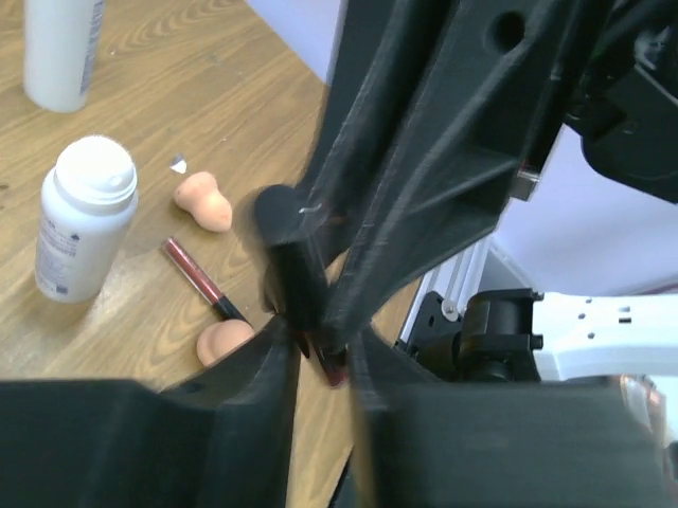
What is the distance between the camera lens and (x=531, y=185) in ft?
0.464

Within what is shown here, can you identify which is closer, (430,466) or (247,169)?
(430,466)

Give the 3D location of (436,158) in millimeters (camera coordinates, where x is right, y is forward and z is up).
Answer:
(22, 95, 23)

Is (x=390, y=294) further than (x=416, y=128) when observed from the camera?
Yes

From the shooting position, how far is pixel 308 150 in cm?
49.6

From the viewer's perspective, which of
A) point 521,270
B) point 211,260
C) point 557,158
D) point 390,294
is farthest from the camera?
point 521,270

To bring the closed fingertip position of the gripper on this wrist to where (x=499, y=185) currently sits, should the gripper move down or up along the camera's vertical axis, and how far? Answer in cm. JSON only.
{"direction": "up", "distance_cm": 4.2}

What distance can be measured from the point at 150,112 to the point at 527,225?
539 mm

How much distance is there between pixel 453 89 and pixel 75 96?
35.0cm

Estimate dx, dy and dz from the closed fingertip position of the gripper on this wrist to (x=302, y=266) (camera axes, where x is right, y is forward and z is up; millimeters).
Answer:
(-2, -63, 17)

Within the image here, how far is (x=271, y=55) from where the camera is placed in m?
0.522

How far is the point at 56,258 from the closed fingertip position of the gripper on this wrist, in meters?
0.177

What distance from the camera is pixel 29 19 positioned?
0.908 ft

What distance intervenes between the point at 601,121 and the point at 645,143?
20 millimetres

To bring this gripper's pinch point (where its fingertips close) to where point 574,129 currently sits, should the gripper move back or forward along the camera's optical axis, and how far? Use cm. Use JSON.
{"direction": "forward", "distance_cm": 3.4}

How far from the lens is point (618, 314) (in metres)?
0.319

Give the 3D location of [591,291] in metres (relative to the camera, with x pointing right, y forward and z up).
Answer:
(0.402, 0.662, -0.052)

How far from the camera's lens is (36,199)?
30.3 cm

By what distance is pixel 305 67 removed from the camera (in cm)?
55.5

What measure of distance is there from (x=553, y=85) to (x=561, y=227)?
22.14 inches

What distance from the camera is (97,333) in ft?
0.964

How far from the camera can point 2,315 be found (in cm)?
26.6

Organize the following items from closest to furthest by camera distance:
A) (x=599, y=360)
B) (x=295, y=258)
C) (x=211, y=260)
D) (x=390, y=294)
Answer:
(x=295, y=258)
(x=390, y=294)
(x=599, y=360)
(x=211, y=260)

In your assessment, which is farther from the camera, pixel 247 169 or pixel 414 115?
pixel 247 169

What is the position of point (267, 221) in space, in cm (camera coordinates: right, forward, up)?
(-1.3, 7.3, 0.7)

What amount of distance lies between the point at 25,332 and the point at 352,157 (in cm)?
27.8
